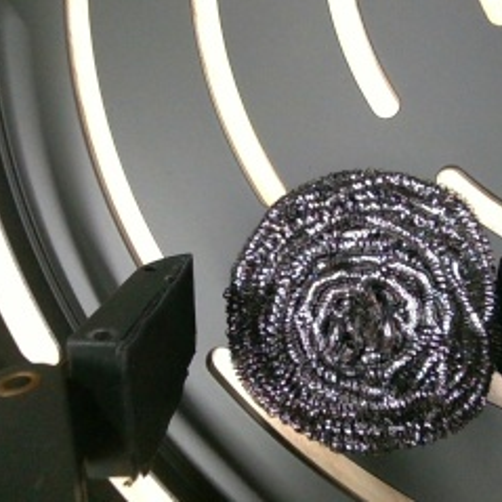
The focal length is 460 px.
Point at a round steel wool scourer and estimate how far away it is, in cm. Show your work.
Location: (362, 293)
Edges: (226, 319), (495, 304)
Size in pixels = sqrt((495 - 226)^2 + (319 - 304)^2) = 269 px
True size: about 5.1 cm
Depth = focal length * true size / size in pixels = 460 * 5.1 / 269 = 8.7 cm
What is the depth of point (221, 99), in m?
0.134
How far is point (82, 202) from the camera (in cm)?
13.6
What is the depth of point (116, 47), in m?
0.138
